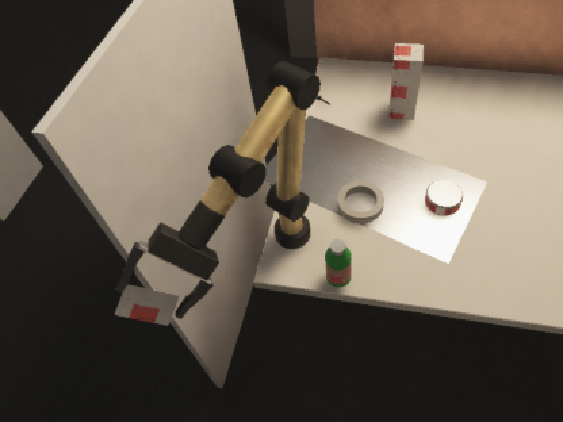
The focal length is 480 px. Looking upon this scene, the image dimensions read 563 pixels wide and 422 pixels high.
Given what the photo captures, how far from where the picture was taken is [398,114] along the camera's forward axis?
4.158 feet

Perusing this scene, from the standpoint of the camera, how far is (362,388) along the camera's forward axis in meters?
1.764

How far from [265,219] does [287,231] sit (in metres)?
1.080

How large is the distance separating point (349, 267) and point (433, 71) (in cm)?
74.9

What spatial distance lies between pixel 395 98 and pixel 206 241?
703 millimetres

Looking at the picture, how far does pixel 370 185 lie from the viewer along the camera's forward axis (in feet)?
3.701

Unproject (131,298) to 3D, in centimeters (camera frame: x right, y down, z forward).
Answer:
(-23.6, 13.8, 79.0)

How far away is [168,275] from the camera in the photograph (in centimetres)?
125.0

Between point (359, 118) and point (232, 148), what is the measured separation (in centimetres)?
62.6

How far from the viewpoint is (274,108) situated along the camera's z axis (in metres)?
0.770

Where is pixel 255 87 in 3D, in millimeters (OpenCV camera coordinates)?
(-155, -735, 2823)

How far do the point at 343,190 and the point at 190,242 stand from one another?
477 millimetres

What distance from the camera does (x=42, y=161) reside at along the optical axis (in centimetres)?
263.5

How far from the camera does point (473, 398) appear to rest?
1.696 meters

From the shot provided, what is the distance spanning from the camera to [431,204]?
1077mm

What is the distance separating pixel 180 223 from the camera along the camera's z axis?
4.191 feet

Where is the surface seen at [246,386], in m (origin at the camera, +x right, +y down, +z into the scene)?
(-0.125, 0.646, 1.823)

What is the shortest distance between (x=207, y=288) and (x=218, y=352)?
0.996m
